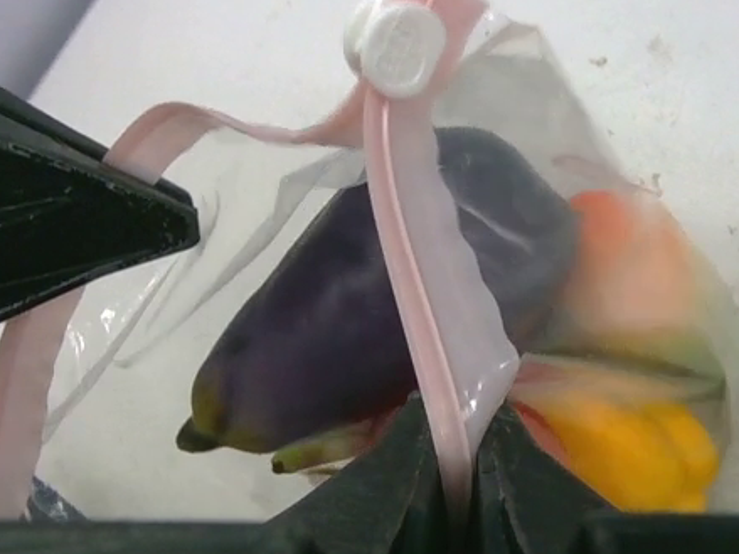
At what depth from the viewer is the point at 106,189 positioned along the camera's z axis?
7.95 inches

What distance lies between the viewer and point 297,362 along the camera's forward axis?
219mm

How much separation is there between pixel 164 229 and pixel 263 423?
0.209 ft

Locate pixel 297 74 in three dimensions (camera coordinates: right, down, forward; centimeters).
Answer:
(-5.2, -15.1, 56.6)

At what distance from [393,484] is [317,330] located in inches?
5.01

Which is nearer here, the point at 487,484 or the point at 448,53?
the point at 487,484

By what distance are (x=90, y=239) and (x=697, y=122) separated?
363 mm

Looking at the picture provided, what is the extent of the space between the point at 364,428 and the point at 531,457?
0.418ft

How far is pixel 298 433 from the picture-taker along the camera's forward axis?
0.737 feet

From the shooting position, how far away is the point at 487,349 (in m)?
0.13

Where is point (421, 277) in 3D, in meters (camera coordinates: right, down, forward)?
(0.009, 0.000, 0.124)

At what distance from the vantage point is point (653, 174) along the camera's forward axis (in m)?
0.43

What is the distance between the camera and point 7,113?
0.635 ft

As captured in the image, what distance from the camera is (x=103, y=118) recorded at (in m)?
0.63

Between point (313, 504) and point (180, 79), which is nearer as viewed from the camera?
point (313, 504)

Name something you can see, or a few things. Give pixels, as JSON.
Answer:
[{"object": "blurred orange toy fruit", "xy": [622, 268]}, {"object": "yellow toy pepper", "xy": [622, 443]}]

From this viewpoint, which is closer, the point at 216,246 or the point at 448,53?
the point at 448,53

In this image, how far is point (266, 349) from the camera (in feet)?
0.72
